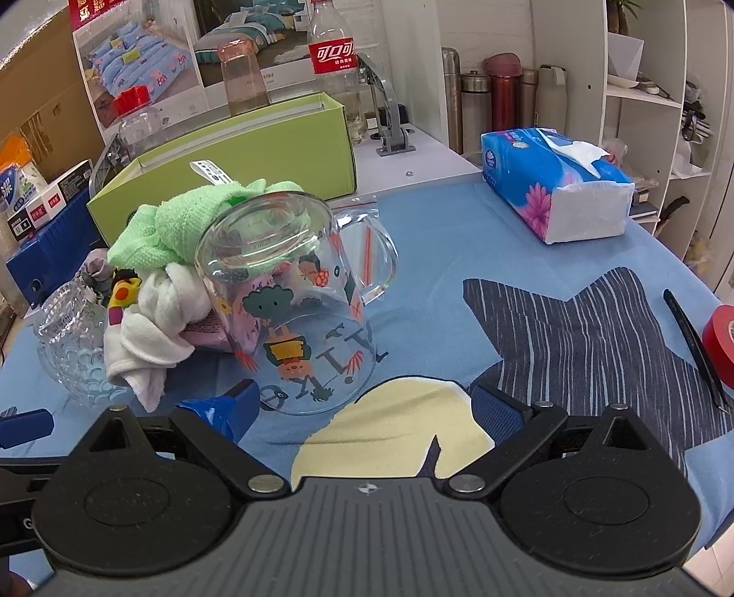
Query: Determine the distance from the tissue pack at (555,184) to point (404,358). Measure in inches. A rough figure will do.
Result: 7 in
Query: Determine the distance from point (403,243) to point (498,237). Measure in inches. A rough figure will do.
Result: 3 in
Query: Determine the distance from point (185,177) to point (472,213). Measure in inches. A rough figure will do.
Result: 11 in
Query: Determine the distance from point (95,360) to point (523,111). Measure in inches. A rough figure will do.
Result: 30 in
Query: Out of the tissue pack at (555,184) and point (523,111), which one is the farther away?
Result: Point (523,111)
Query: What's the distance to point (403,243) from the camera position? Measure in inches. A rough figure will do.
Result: 11 in
